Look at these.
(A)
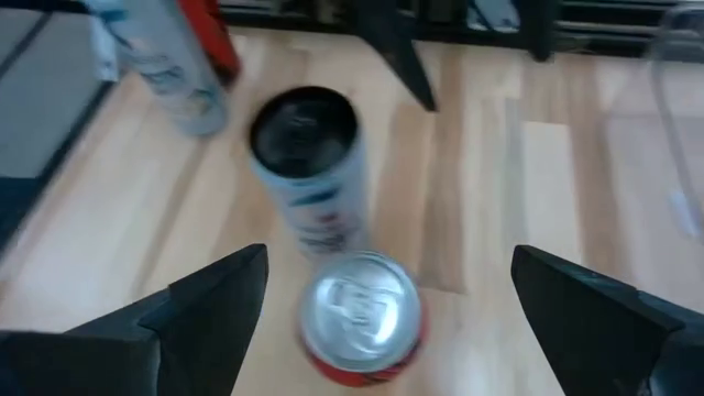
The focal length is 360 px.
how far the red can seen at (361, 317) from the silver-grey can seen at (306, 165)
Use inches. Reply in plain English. Best guess: 2.9 inches.
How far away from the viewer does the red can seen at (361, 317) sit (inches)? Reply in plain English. Close to 6.4 inches.
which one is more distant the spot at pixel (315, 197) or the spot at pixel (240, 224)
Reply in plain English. The more distant is the spot at pixel (240, 224).
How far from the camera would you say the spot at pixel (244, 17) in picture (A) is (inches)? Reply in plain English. It's roughly 17.4 inches from the lens.
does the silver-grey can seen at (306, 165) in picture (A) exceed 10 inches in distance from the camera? nope
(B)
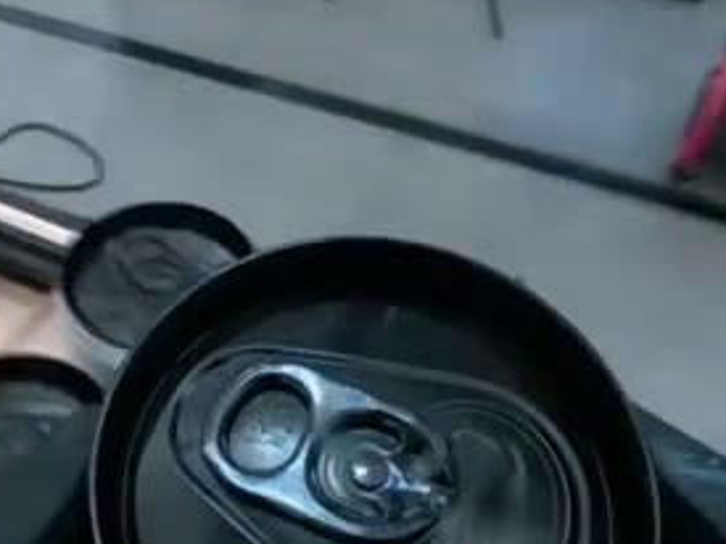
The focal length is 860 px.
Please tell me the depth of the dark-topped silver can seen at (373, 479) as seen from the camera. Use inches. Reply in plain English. I'd say 3.2 inches.
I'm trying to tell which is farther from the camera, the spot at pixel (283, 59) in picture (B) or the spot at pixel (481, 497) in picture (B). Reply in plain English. The spot at pixel (283, 59) in picture (B) lies farther out.
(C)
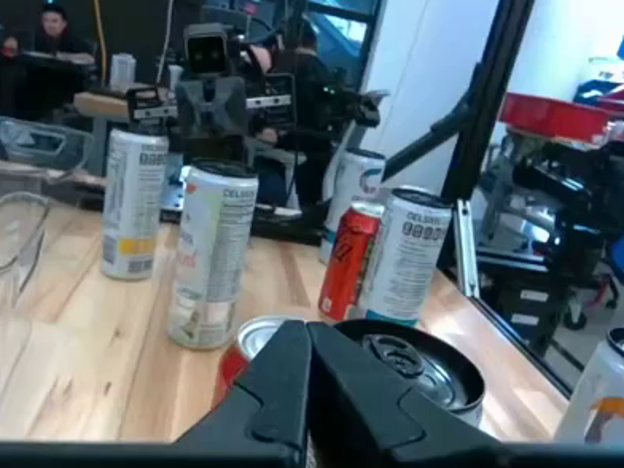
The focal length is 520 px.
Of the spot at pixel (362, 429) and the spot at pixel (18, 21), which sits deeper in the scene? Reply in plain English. The spot at pixel (18, 21) is farther.
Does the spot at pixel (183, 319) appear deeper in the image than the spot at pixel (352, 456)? yep
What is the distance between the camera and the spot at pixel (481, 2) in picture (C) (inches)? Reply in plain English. I'd estimate 120.5 inches.
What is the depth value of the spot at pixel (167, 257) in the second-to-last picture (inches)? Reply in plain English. Looks like 9.1 inches.
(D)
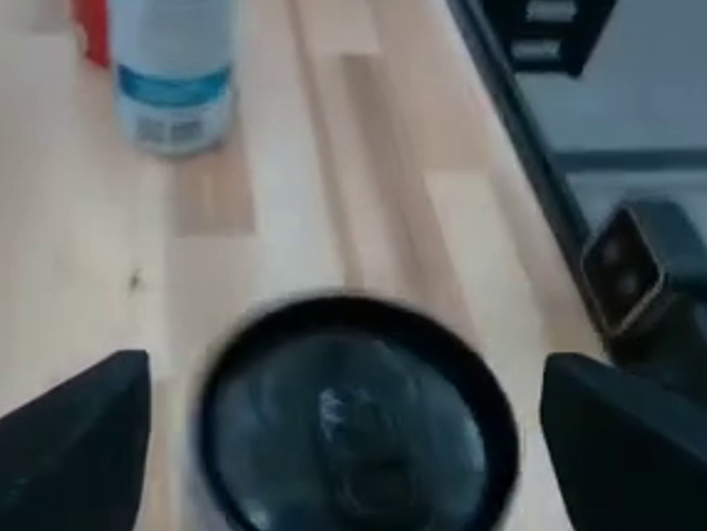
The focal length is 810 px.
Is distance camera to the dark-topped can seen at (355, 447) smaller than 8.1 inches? yep
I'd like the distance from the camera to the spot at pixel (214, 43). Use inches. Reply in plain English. 13.6 inches.
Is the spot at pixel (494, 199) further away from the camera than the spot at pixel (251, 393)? yep
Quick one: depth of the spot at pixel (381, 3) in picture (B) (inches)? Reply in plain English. It's 91.1 inches away.
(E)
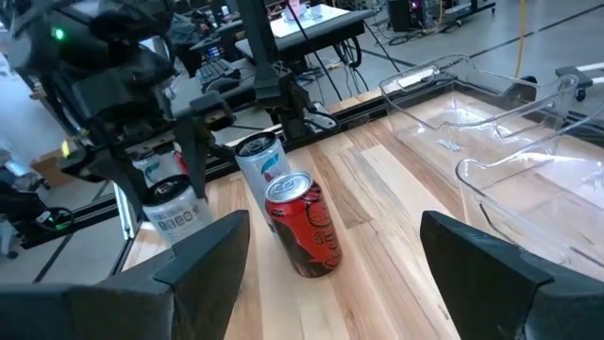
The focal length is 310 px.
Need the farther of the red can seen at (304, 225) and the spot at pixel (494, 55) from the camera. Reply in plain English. I'd go with the spot at pixel (494, 55).
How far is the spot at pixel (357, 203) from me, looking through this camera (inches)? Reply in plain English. Its depth is about 18.4 inches.
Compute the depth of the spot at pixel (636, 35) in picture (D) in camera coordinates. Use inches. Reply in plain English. That's 86.9 inches.
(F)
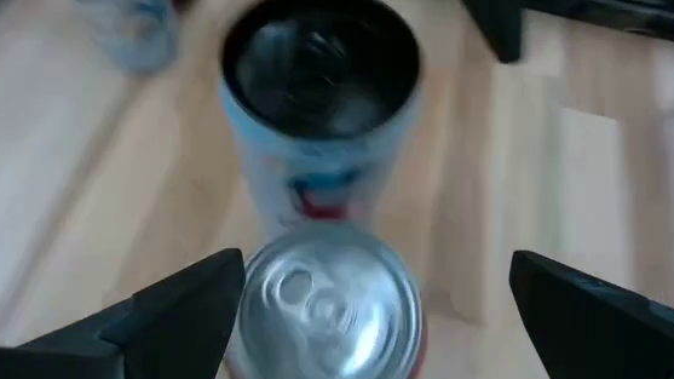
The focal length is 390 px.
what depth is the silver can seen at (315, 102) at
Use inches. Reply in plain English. Maybe 4.1 inches.
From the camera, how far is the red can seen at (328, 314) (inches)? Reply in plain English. I'd estimate 4.2 inches.
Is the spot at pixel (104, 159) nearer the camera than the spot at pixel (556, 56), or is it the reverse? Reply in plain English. The spot at pixel (104, 159) is closer to the camera.
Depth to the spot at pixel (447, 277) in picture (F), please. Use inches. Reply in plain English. It's roughly 9.4 inches from the lens.
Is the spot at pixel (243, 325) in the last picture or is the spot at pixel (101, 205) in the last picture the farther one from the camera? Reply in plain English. The spot at pixel (101, 205) in the last picture, it's more distant.
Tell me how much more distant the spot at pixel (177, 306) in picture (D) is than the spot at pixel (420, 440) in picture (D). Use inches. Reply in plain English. Estimated 7.7 inches.
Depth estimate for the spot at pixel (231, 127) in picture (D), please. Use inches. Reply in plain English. The camera is 16.1 inches from the spot at pixel (231, 127) in picture (D).
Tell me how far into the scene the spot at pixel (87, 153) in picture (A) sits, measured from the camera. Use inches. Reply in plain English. Its depth is about 14.5 inches.
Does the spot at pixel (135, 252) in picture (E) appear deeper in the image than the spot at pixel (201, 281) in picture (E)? yep
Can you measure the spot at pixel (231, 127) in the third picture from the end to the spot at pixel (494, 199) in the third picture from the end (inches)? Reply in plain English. It's about 5.4 inches.
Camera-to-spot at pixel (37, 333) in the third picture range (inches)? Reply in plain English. Maybe 13.4 inches.
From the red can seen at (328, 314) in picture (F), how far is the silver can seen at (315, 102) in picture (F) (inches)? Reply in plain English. 2.2 inches
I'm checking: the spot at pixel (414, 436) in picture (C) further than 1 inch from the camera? yep
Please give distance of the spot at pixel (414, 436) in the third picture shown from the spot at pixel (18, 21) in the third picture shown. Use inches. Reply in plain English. Just about 151.9 inches.
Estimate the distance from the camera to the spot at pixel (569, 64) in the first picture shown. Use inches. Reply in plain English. That's 15.5 inches.
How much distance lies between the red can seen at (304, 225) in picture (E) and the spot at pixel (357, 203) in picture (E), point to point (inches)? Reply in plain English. Straight line: 6.5 inches.
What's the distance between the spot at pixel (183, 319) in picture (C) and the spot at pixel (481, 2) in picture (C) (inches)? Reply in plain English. Approximately 125.4 inches.
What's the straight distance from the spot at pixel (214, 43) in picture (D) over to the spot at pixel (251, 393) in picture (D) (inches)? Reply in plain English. It comes to 9.7 inches.
